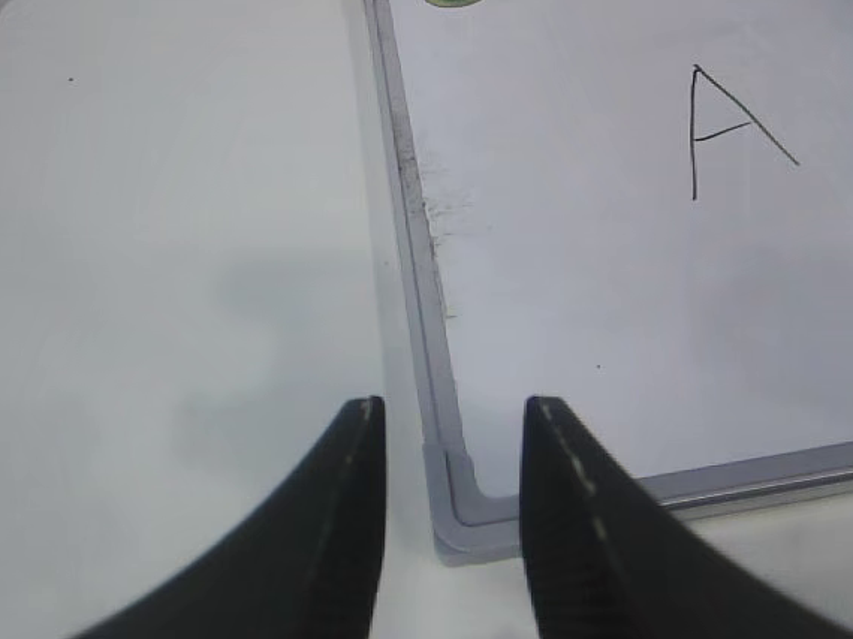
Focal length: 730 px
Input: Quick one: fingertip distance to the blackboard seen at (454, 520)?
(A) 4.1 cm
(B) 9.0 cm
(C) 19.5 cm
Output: C
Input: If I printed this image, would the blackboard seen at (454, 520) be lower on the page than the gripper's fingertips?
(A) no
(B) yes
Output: B
